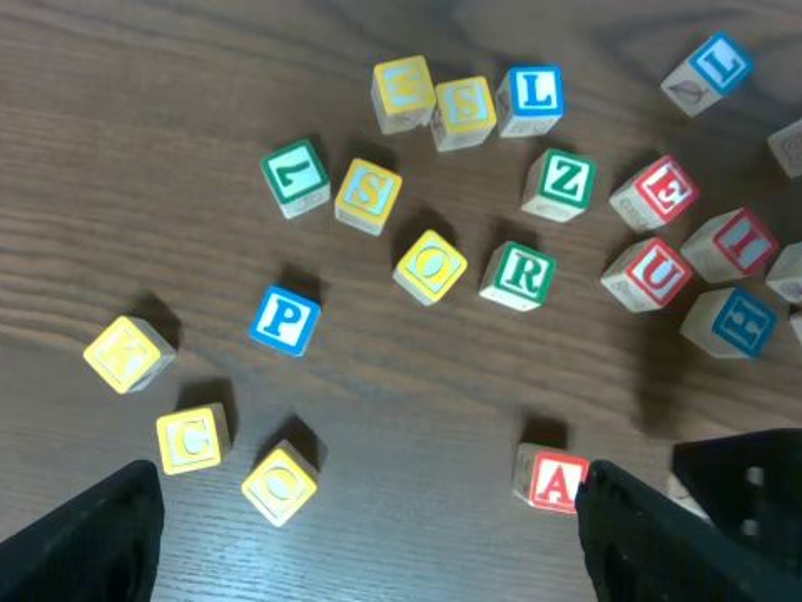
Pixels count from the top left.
Question: Would the pale block seen at (727,249) have a bigger row number than the yellow block seen at (465,99) in an image array where row 0 is the top?
[A] no
[B] yes
Answer: [B] yes

Question: Splitting the image down the middle, would the left piece hold more or less of the pale block seen at (727,249) than the right piece?
[A] more
[B] less
Answer: [B] less

Question: Splitting the picture with one vertical line so the pale block seen at (727,249) and the yellow block seen at (465,99) land on different sides, which side gets the yellow block seen at (465,99): left or right?
[A] left
[B] right
Answer: [A] left

